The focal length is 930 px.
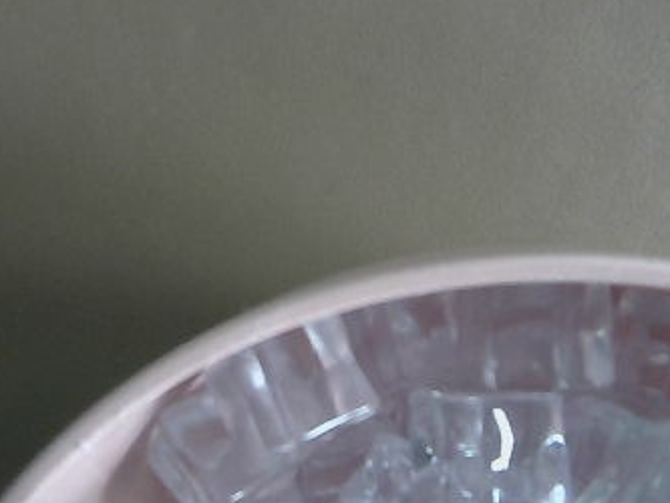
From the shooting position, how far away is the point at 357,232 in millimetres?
223

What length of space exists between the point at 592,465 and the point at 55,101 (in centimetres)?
14.4

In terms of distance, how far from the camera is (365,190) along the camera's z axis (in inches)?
8.67

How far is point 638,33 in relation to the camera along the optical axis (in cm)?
20.8

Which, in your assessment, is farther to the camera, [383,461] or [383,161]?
[383,161]

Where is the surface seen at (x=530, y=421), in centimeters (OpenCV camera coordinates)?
(3.5, 3.1, 17.0)

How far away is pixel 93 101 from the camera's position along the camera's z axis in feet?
0.718

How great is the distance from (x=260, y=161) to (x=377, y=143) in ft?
0.092

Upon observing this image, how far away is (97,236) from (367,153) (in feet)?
0.225

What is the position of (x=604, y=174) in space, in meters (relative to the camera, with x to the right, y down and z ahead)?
(0.063, -0.018, 0.216)

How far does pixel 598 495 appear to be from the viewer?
6.50 inches

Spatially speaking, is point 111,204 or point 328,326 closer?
point 328,326

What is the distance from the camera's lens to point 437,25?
0.210m

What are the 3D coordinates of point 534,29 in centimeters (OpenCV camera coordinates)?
(4.5, -5.1, 20.9)

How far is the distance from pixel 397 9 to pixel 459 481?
0.342ft

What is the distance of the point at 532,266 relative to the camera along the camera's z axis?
0.121 metres

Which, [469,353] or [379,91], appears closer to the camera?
[469,353]

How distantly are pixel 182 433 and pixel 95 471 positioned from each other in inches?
0.67

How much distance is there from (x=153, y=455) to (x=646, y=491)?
0.301ft

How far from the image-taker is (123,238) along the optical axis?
0.226 meters

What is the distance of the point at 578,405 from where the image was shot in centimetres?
16.8
